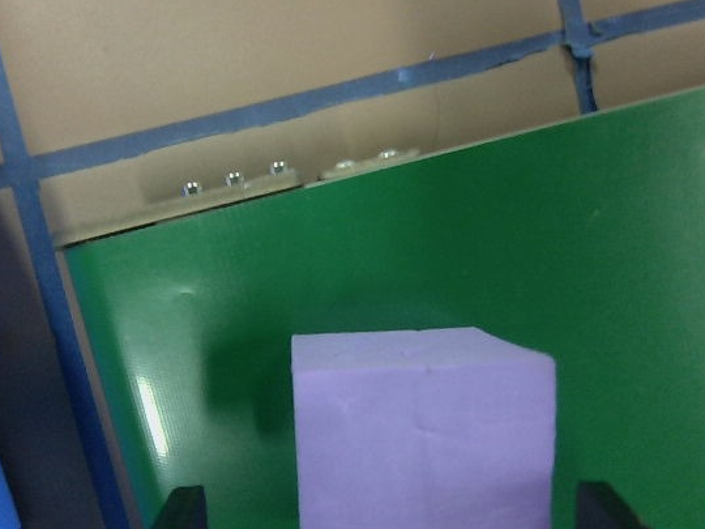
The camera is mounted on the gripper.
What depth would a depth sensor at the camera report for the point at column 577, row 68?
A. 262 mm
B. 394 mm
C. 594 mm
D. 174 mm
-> A.
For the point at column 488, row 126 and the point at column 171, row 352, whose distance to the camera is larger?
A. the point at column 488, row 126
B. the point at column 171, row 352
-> A.
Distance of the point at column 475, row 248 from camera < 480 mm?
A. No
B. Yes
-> B.
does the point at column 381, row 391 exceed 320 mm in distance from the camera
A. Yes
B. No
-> B.
